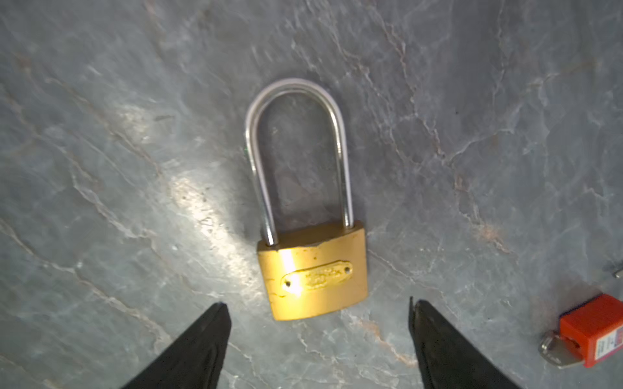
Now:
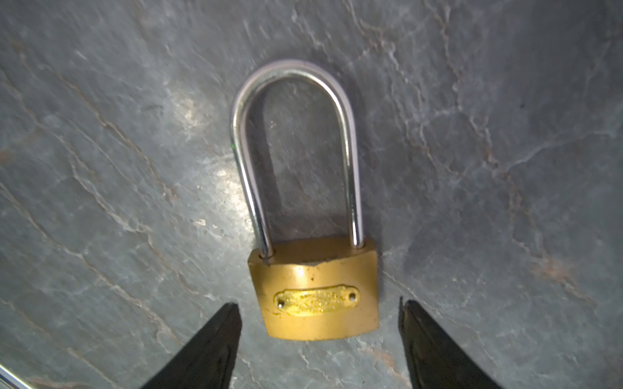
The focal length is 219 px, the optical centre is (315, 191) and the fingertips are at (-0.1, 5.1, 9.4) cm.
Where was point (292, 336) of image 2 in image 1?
[296, 315]
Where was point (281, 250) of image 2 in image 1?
[284, 238]
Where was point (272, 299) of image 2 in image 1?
[280, 282]
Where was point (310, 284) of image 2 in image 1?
[313, 263]
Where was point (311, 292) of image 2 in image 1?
[313, 270]
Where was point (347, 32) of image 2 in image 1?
[334, 58]
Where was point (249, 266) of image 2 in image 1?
[257, 256]
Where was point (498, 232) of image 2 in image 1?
[449, 207]
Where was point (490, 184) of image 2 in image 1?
[440, 170]
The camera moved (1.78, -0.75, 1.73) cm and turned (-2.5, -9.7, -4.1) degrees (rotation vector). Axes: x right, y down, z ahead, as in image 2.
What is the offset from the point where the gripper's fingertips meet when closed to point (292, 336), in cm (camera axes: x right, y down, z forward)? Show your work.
In image 1: (296, 315)
Lens distortion: small
With the camera's turn undone = (296, 315) rotated by (2.5, 9.7, 4.1) degrees = (325, 302)
Parallax in y = 302 - 336 = -34 px
Pixels from centre = 302 - 191 = 111 px
Depth = (focal length × move down - pixels from centre × move ahead) / parallax = (219 × (-0.75) - 111 × 1.73) / (-34) = (-164.25 - 192.03) / (-34) = -356.28 / (-34) = 10.5 cm
Right of the camera ≈ -1.1 cm
Down from the camera ≈ 6.5 cm
Offset = (right, down, depth) - fingertips = (-1.1, 6.5, 10.5) - (-0.1, 5.1, 9.4) = (-1.0, 1.4, 1.1) cm
Between the fingers? maybe
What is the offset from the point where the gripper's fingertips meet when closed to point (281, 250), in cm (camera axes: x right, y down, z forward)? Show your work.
In image 1: (284, 238)
Lens distortion: small
With the camera's turn undone = (284, 238) rotated by (2.5, 9.7, 4.1) degrees = (318, 227)
Parallax in x = 318 - 281 = 37 px
Pixels from centre = 318 - 315 = 3 px
Depth = (focal length × move right - pixels from centre × move ahead) / parallax = (219 × 1.78 - 3 × 1.73) / 37 = (389.82 - 5.19) / 37 = 384.63 / 37 = 10.4 cm
Right of the camera ≈ -1.6 cm
Down from the camera ≈ 2.6 cm
Offset = (right, down, depth) - fingertips = (-1.6, 2.6, 10.4) - (-0.1, 5.1, 9.4) = (-1.5, -2.5, 1.0) cm
Between the fingers? no
